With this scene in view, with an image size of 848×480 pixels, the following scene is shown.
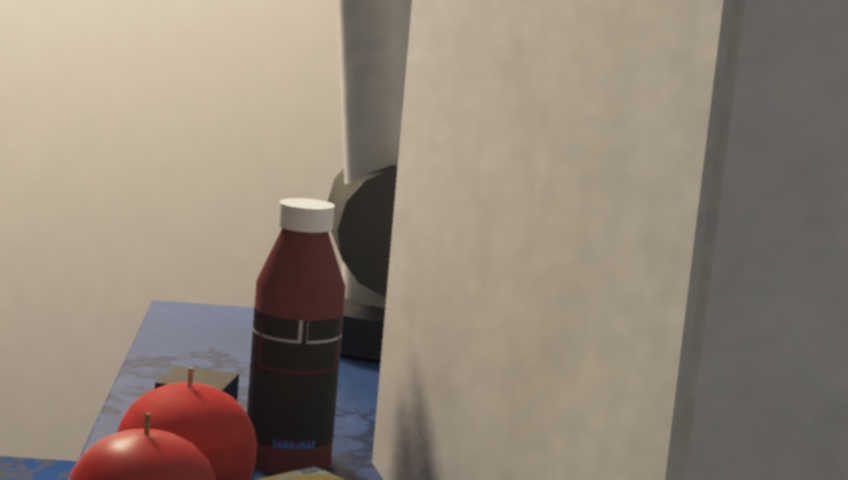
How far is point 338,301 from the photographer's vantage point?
91.0cm

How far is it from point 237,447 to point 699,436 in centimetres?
33.0

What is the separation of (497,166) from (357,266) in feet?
1.36

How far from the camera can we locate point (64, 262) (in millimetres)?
3103

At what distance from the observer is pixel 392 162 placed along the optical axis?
1152 millimetres

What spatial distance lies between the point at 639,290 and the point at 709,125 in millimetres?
75

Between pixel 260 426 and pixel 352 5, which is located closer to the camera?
pixel 260 426

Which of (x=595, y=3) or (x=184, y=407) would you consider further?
(x=184, y=407)

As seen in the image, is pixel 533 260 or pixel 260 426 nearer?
pixel 533 260

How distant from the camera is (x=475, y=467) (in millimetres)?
760

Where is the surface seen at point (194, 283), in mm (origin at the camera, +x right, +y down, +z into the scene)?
(-430, 81, 3123)

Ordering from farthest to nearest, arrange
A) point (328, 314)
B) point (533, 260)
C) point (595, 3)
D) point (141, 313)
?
point (141, 313)
point (328, 314)
point (533, 260)
point (595, 3)

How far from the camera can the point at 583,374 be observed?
2.074 ft

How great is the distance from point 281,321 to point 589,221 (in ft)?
1.01

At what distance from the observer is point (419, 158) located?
0.87 m

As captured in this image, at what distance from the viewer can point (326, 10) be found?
3.04 metres

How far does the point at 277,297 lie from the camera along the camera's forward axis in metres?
0.90

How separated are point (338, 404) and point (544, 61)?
0.42 metres

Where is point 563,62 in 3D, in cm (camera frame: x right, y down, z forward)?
(5.6, -7.1, 66.6)

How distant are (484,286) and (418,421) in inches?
5.00

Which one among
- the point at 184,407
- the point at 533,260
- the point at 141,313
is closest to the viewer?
the point at 533,260

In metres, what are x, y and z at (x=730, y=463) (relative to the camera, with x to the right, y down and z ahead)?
(0.101, 0.074, 0.552)

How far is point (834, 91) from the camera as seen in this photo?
533mm
